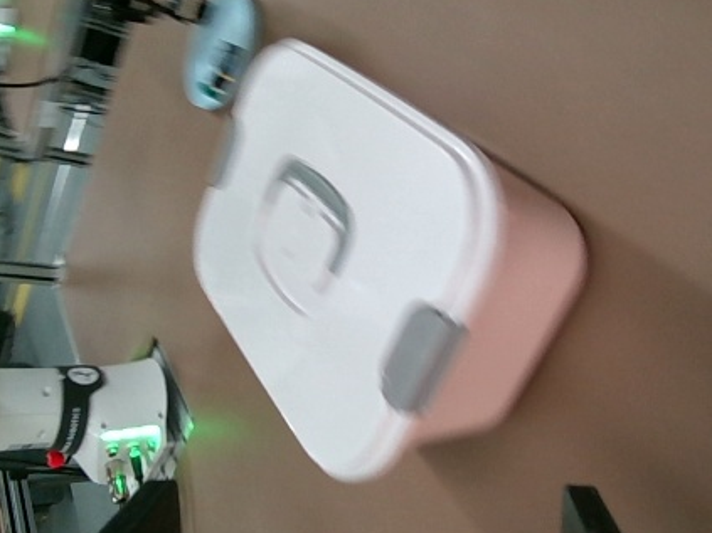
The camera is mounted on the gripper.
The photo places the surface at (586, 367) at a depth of 0.455 m.
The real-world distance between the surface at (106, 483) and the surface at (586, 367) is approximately 0.798 m.
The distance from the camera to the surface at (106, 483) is 0.997 m.
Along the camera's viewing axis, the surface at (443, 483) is 0.550 m out.
